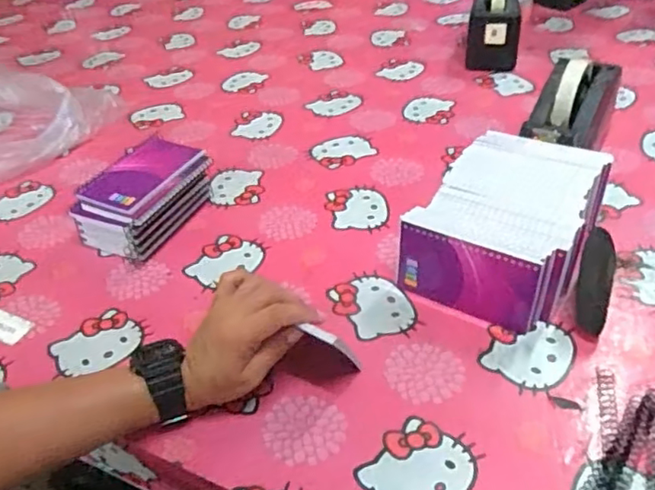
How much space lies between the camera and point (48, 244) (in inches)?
27.07

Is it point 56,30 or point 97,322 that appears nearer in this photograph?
point 97,322

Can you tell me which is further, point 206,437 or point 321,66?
point 321,66

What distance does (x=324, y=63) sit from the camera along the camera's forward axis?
1.027m

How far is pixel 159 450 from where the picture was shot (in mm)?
477

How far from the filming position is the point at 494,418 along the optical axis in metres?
0.476

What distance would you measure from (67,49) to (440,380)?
100.3 cm

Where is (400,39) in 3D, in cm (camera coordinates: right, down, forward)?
(13.1, -36.8, 106.8)

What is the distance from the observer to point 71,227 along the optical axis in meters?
0.701

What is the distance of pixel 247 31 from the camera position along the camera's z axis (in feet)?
3.807

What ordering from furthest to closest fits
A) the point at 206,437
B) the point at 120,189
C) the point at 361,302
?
the point at 120,189, the point at 361,302, the point at 206,437

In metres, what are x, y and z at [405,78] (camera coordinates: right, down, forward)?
(0.125, -0.267, 0.959)

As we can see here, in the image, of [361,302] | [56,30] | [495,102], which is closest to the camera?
[361,302]

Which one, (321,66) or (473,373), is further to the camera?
(321,66)

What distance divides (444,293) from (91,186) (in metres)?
0.398

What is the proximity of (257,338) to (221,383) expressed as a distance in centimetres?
4.4

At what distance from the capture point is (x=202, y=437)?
1.588 ft

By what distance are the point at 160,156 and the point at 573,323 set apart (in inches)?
18.75

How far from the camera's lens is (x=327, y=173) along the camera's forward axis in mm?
762

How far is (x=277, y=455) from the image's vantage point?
0.468 m

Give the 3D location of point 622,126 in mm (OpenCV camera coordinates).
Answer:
(390, -157, 790)

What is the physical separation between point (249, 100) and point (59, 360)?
51.8 centimetres

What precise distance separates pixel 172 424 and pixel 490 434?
25.6 centimetres
